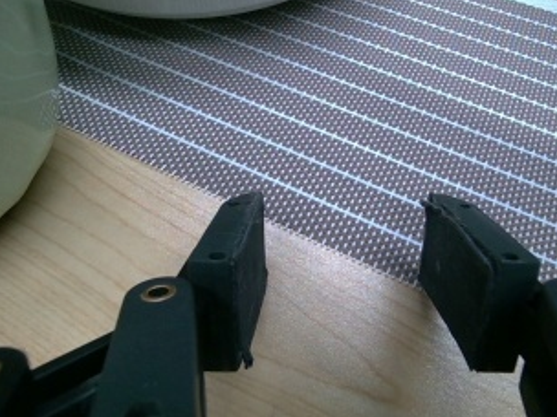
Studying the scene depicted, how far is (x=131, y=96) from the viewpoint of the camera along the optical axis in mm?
144

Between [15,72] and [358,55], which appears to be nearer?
[15,72]

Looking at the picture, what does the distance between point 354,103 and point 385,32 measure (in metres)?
0.04

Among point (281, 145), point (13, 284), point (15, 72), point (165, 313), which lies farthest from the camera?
point (281, 145)

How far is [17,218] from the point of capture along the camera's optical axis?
0.12 metres

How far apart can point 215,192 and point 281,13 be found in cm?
9.2

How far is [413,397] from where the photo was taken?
9.2cm

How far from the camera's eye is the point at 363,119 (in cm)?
13.7

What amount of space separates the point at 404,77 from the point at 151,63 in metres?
0.10

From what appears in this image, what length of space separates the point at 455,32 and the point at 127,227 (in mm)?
149

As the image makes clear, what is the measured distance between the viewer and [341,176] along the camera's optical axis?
0.12 meters

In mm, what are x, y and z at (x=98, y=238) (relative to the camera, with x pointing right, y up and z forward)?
(-50, -9, 116)

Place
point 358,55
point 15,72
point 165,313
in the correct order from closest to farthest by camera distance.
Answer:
point 165,313 < point 15,72 < point 358,55

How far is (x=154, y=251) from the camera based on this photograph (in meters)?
0.11

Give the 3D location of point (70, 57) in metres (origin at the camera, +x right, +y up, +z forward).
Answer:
(-0.077, 0.056, 0.155)

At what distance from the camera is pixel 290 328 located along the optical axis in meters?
0.10

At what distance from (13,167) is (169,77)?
2.65 inches

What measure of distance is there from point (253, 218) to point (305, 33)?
106mm

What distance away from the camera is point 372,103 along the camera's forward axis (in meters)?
0.14

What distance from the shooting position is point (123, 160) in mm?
130

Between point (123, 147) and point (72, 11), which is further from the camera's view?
point (72, 11)

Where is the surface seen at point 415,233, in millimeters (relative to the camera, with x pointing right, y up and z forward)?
(40, -7, 114)

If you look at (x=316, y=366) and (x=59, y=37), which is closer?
(x=316, y=366)
